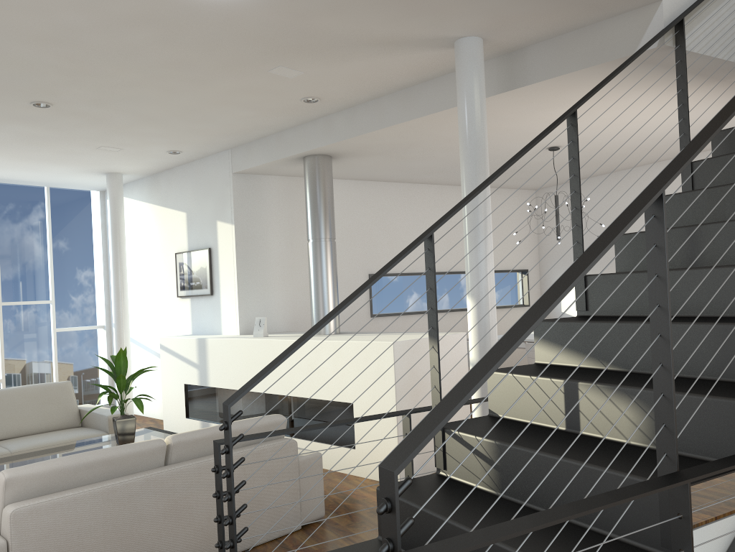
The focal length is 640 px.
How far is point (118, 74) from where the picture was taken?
3502 millimetres

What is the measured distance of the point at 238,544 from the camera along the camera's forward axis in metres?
2.84

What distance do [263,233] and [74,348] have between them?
2.80 meters

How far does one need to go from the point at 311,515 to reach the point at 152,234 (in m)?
4.00

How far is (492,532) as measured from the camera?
109cm

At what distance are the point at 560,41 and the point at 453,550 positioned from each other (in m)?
2.93

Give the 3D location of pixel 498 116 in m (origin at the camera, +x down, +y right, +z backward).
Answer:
(-1.10, 0.82, -3.97)

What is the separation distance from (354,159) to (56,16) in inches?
101

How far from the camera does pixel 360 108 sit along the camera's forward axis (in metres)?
4.26

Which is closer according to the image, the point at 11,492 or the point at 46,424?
the point at 11,492

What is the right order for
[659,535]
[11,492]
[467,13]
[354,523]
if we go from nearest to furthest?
[659,535] < [11,492] < [467,13] < [354,523]

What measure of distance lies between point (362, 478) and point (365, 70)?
2427 millimetres

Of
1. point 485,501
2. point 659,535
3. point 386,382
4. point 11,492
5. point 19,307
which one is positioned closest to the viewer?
point 659,535

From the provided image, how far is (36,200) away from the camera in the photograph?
6.54 meters

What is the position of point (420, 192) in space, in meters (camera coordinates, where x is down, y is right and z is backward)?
(-0.99, 0.52, -6.29)

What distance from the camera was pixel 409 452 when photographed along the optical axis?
3.49ft

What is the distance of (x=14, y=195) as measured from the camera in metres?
6.39

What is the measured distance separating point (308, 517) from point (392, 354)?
1056 mm

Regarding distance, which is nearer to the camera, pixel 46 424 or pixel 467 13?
pixel 467 13

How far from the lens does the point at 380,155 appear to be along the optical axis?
4925 mm

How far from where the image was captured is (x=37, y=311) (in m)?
6.50

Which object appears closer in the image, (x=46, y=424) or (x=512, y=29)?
(x=512, y=29)

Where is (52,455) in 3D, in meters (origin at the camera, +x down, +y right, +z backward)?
(0.94, -1.83, -3.70)
